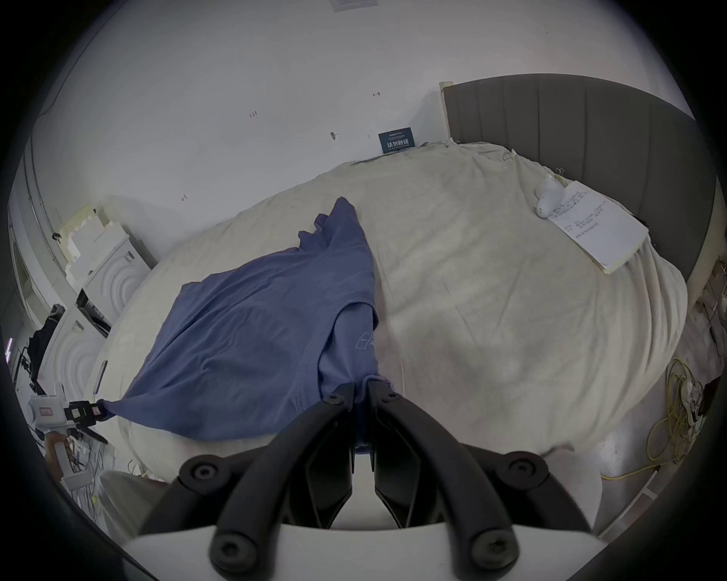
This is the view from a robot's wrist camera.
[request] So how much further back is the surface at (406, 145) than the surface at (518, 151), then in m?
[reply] 0.521 metres.
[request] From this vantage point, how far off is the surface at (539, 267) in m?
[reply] 0.239 metres.
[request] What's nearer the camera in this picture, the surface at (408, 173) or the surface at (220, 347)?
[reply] The surface at (220, 347).
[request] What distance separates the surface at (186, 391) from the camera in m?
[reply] 0.220 metres.
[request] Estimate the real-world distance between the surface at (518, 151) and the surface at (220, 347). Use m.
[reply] 0.875 metres.
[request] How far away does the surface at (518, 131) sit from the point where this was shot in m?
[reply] 0.406 metres.
